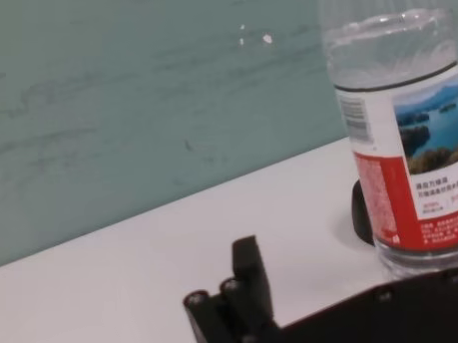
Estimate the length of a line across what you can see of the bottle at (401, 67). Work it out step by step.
Physical size ≈ 6.0 cm
Endpoints: (333, 83), (456, 56)
Size in pixels = √((456 − 333)² + (83 − 56)²) = 126 px
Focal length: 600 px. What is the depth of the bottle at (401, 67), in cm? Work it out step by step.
Distance from the camera = focal length × physical size / size in pixels = 600 × 6.0 / 126 = 28.6 cm
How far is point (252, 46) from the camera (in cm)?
58.0
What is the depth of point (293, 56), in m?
0.595
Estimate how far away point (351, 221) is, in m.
0.443
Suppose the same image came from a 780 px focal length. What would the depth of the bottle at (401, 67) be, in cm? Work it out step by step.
Distance from the camera = focal length × physical size / size in pixels = 780 × 6.0 / 126 = 37.1 cm
